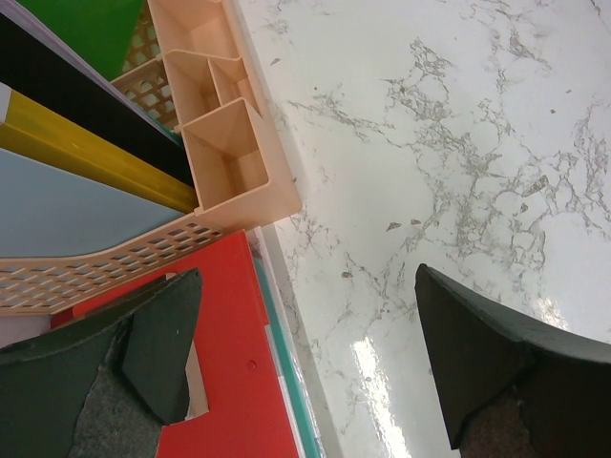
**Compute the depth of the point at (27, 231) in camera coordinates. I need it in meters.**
approximately 0.249m

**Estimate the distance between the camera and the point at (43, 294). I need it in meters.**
approximately 0.364m

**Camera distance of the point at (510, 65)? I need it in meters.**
approximately 0.348m

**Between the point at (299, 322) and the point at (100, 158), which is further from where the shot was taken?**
the point at (299, 322)

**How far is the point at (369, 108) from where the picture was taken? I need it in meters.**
approximately 0.376m

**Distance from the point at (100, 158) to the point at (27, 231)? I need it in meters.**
approximately 0.080m

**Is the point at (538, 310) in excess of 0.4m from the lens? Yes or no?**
no

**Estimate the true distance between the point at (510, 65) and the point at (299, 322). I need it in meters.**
approximately 0.313m

